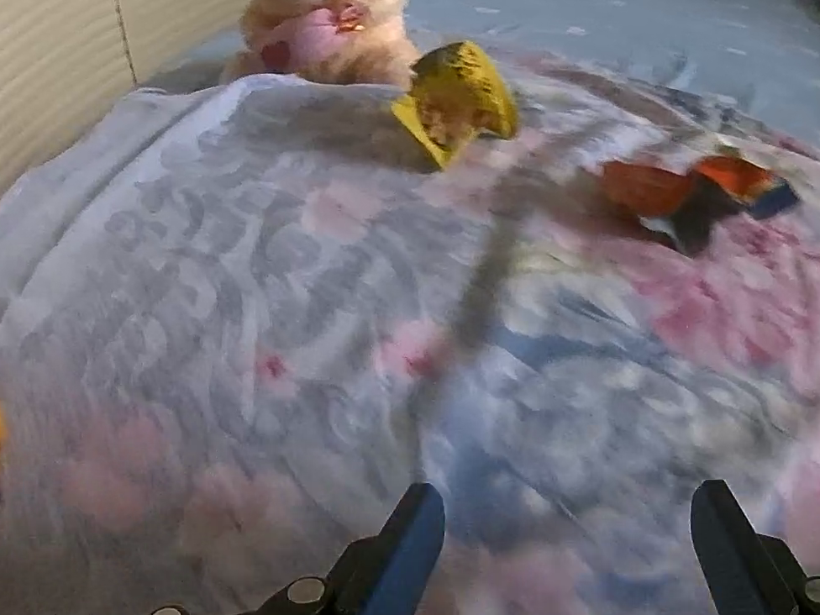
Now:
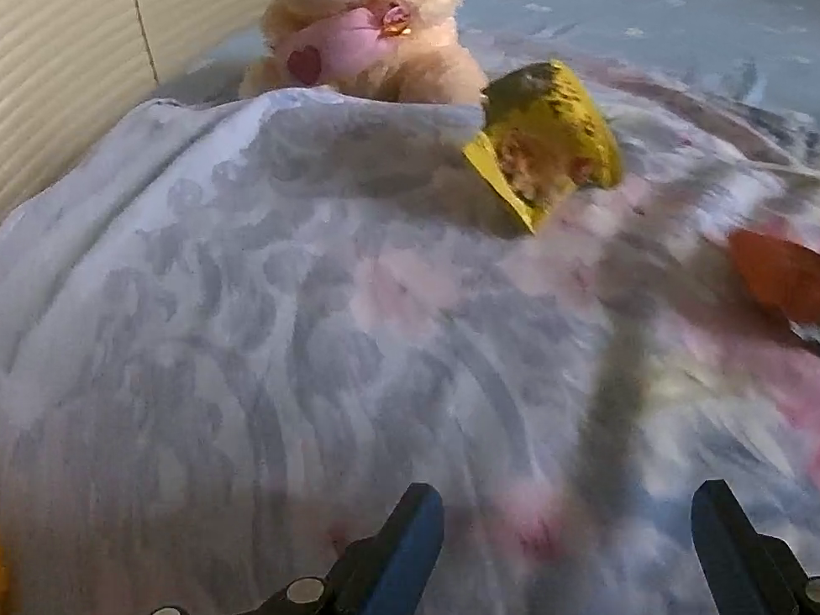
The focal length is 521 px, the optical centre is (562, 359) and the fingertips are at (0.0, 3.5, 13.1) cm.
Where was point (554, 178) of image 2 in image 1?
[460, 127]
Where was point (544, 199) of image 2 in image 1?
[453, 143]
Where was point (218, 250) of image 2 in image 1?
[202, 191]
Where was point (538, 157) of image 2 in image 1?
[447, 111]
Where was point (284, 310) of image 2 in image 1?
[251, 226]
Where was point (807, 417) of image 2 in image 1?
[656, 290]
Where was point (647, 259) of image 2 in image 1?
[530, 182]
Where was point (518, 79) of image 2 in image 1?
[437, 55]
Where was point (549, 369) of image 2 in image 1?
[442, 252]
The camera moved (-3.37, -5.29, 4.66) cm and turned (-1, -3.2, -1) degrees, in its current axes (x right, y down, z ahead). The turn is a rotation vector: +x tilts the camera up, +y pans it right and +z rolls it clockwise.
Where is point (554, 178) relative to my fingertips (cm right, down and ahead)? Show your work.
Same point in image 1: (460, 127)
Lens distortion: too large to triangulate
Depth by eye ≈ 20.5 cm
Right of the camera ≈ -0.4 cm
Down from the camera ≈ -7.4 cm
Offset = (right, down, depth) − fingertips = (-0.4, -7.4, 20.5) − (0.0, 3.5, 13.1) = (-0.4, -10.9, 7.4) cm
Would closing now pinch that exact spot? no
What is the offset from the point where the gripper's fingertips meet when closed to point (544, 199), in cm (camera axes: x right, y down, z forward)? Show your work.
Same point in image 1: (453, 143)
Lens distortion: too large to triangulate
Depth by eye ≈ 20.7 cm
Right of the camera ≈ -0.7 cm
Down from the camera ≈ -6.6 cm
Offset = (right, down, depth) − fingertips = (-0.7, -6.6, 20.7) − (0.0, 3.5, 13.1) = (-0.7, -10.1, 7.6) cm
Would closing now pinch that exact spot? no
